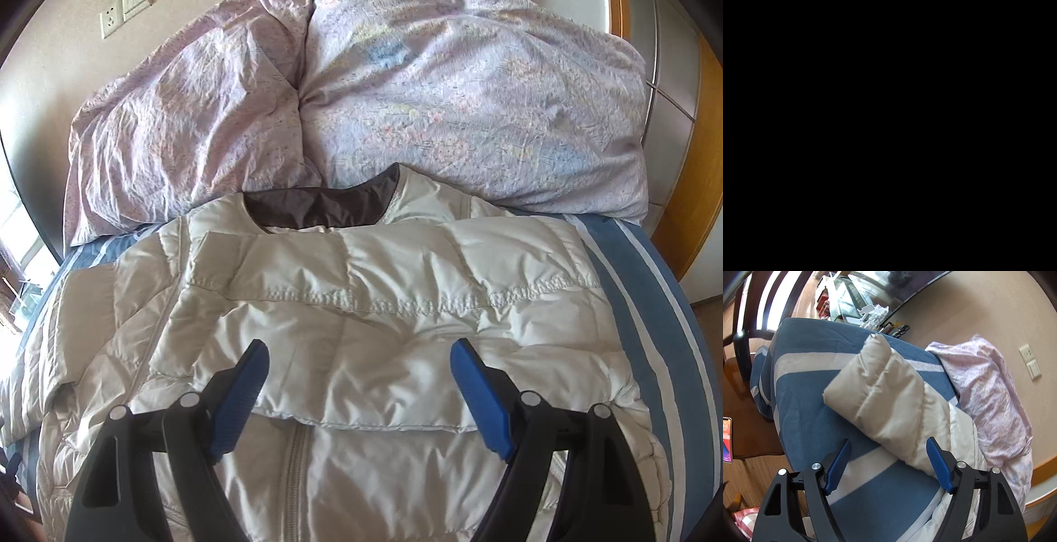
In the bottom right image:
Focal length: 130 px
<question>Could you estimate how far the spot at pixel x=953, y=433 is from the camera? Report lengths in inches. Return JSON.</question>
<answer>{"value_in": 9.3}</answer>
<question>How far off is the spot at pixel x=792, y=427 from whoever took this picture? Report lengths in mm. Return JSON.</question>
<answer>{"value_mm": 93}</answer>
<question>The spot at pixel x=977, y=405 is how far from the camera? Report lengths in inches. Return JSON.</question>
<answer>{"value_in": 15.7}</answer>
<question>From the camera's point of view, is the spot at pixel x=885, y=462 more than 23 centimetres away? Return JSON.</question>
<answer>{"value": false}</answer>
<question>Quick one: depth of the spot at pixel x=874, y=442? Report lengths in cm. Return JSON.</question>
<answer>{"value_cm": 14.8}</answer>
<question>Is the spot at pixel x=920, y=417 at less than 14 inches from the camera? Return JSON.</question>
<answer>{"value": true}</answer>
